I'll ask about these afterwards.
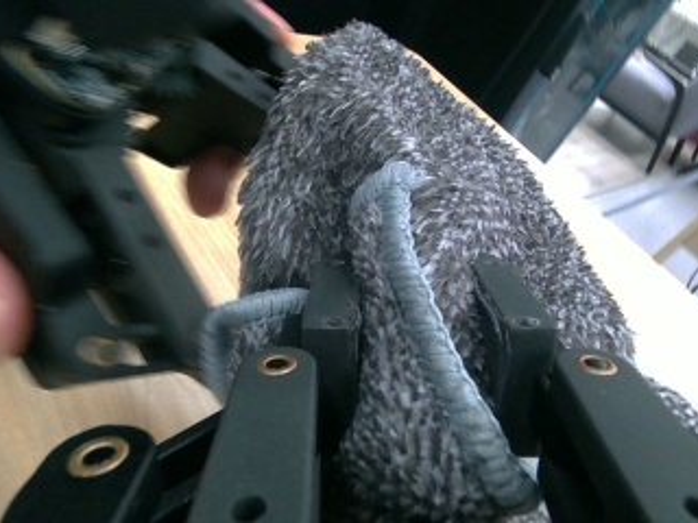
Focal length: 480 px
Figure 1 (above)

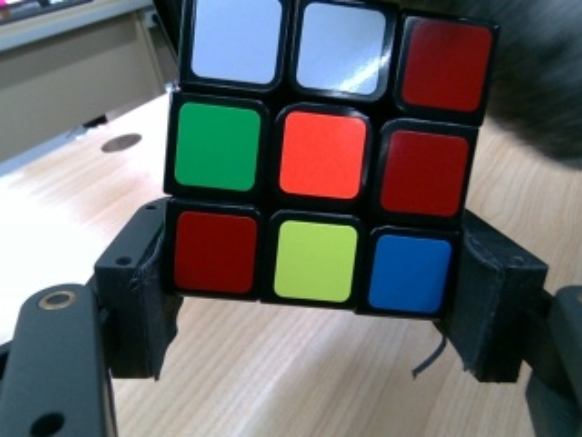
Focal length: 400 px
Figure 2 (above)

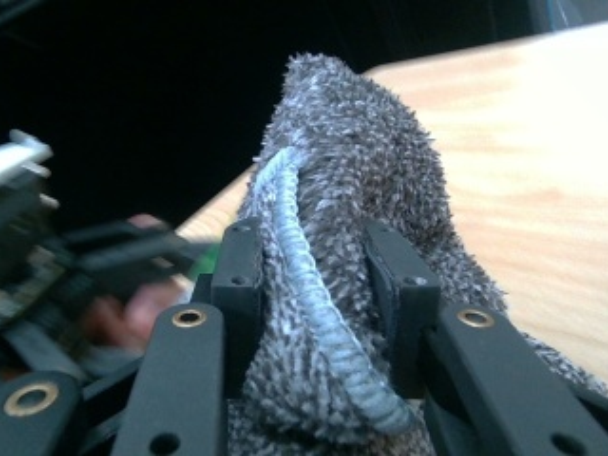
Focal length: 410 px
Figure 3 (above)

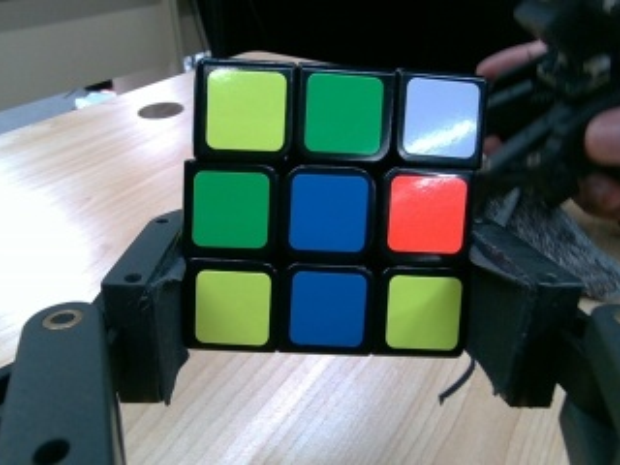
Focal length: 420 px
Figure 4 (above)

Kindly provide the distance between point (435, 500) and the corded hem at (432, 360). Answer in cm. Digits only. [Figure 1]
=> 2.0
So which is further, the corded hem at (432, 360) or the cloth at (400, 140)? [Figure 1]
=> cloth
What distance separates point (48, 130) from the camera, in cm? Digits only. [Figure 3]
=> 77.4
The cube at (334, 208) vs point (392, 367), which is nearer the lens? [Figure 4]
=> cube at (334, 208)
